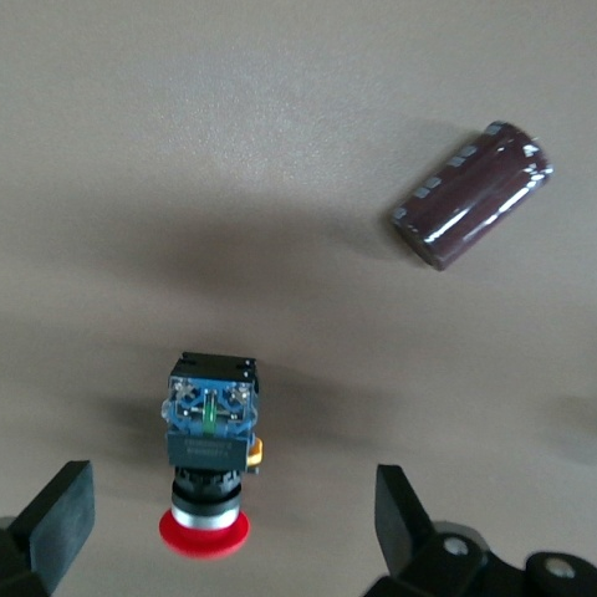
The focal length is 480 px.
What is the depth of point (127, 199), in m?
0.20
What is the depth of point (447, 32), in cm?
18.0
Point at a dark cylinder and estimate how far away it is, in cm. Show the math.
Position in the image: (474, 193)
Edge pixels: (445, 162), (497, 224)
Apparent size = sqrt((497 - 445)**2 + (224 - 162)**2) = 81 px
Real size ~ 2.9 cm
Depth = focal length * real size / apparent size = 480 * 2.9 / 81 = 17.2 cm
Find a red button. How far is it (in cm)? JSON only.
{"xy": [208, 467], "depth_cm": 19.2}
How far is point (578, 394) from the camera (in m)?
0.21
